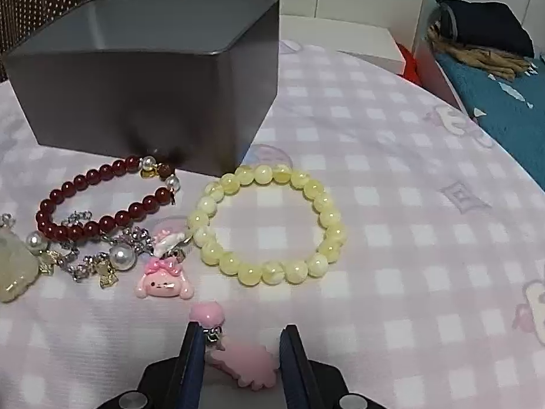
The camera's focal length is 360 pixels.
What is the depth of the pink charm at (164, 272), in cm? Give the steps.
Actual size ≈ 1.5 cm
Opposite edges: (164, 296), (165, 258)
Size in the image = √((165 − 164)² + (296 − 258)²) = 38 px
Distance = focal length × actual size ÷ size in the image = 360 × 1.5 ÷ 38 = 14.2 cm
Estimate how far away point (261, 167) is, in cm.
17.6
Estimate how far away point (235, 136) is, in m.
0.167
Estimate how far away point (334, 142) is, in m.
0.196
